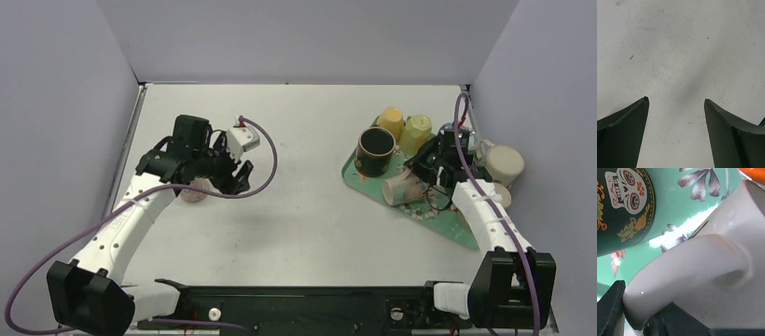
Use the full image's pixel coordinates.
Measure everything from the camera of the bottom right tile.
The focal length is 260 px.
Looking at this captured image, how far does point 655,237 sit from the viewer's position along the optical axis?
27.1 cm

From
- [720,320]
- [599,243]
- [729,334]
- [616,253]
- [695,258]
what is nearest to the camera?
[729,334]

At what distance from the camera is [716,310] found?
122mm

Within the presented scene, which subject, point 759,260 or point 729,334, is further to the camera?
point 759,260

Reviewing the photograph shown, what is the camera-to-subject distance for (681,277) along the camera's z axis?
10.0cm

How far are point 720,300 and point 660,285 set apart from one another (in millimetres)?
33

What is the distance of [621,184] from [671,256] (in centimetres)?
12.9

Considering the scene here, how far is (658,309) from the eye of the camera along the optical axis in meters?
0.102

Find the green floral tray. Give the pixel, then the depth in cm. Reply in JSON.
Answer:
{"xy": [680, 169], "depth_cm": 24.7}

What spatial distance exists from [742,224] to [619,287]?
0.065 m

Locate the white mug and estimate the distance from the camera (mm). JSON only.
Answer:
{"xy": [763, 289], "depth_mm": 114}

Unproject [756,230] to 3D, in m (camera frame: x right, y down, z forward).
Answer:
(0.031, -0.009, 0.115)

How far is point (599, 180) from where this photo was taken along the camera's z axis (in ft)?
0.610

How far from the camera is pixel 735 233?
118 millimetres

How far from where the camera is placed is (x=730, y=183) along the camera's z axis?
9.17 inches

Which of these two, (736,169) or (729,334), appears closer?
(729,334)

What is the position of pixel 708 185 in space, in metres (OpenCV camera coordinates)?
(0.023, -0.059, 0.240)

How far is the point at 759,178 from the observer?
149 mm

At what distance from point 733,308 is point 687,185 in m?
0.155
